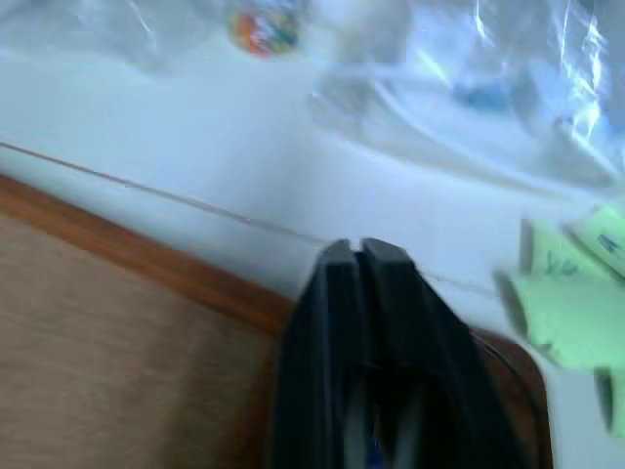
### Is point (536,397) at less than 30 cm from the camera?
yes

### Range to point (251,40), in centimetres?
29.6 cm

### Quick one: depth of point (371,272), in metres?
0.076 m

